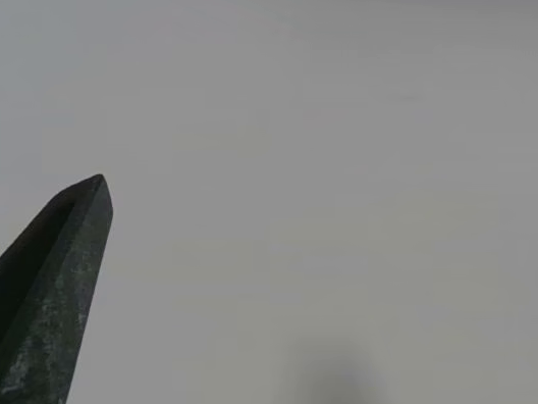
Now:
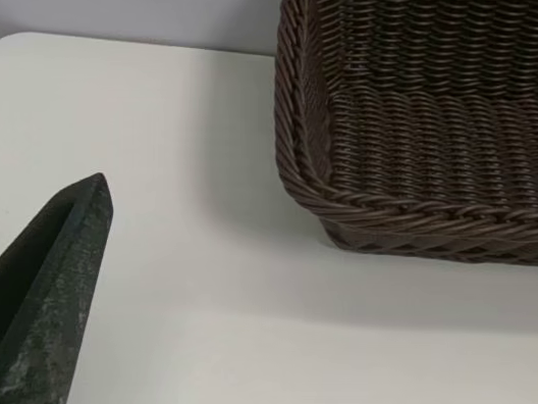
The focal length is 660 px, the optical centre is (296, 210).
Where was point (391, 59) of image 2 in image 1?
out of view
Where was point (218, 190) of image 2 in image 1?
out of view
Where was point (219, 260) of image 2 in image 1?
out of view
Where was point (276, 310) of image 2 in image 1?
out of view
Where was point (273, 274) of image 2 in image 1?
out of view
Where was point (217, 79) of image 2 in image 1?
out of view
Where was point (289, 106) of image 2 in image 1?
out of view
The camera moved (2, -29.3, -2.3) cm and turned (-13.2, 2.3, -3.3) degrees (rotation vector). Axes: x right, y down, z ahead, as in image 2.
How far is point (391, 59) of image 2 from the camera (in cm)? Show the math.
Match in image 1: out of view, so can't triangulate
Depth ≈ 46.3 cm
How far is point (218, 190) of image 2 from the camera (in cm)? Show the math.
Match in image 1: out of view, so can't triangulate
Depth ≈ 43.2 cm
